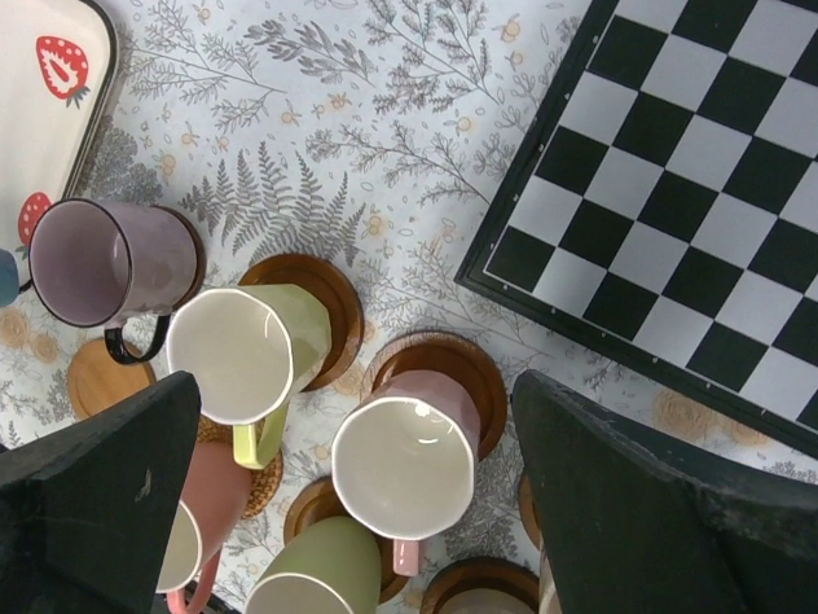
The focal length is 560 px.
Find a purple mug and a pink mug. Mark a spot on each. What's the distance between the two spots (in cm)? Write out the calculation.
Purple mug: at (100, 250), depth: about 45.5 cm
Pink mug: at (404, 447), depth: about 38.5 cm
Difference in the image plane: about 28.2 cm
Depth difference = 45.5 - 38.5 = 7.0 cm
Straight-line distance = sqrt(difference in the image plane^2 + depth difference^2) = sqrt(28.2^2 + 7.0^2) = 29.1 cm
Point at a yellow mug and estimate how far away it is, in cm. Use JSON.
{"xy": [249, 337], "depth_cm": 39.9}
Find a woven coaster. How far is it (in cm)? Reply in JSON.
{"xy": [263, 487], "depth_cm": 46.7}
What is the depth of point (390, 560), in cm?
43.6
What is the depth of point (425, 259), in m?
0.416
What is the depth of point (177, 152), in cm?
45.8
